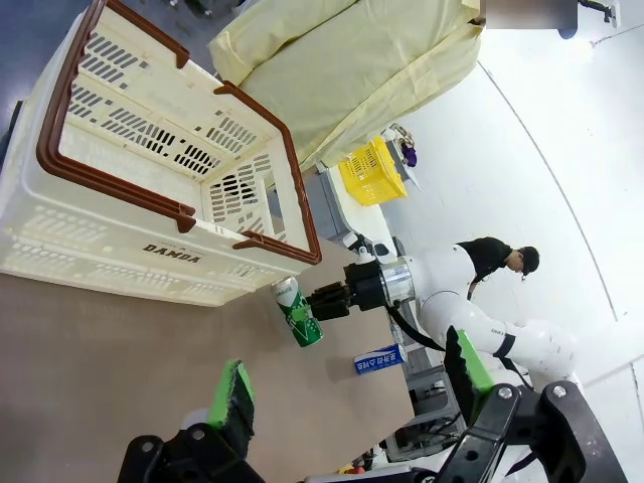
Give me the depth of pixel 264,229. 56 cm
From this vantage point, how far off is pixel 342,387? 81 cm
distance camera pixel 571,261 330 cm
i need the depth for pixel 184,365 47 cm
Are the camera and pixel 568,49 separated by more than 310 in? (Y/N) N
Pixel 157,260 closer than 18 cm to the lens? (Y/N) N
